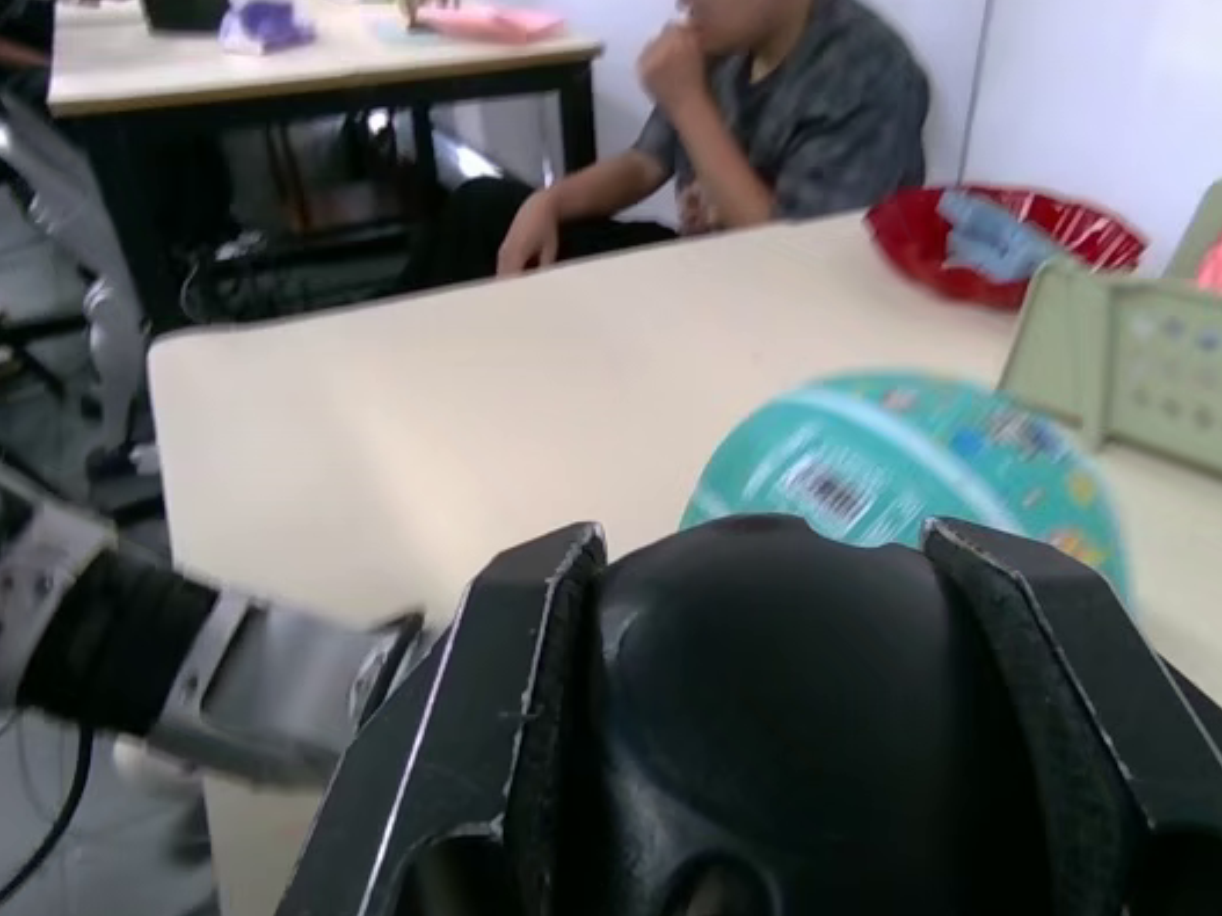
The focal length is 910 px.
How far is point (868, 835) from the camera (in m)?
0.065
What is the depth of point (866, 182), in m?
1.186
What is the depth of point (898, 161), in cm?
119.3
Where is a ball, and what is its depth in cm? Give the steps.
Location: (868, 455)
Edge pixels: (729, 437), (1109, 501)
Span in the image = sqrt((1109 - 729)^2 + (501 - 437)^2) = 385 px
True span ≈ 14.0 cm
Distance = focal length * true span / span in the image = 910 * 14.0 / 385 = 33.1 cm
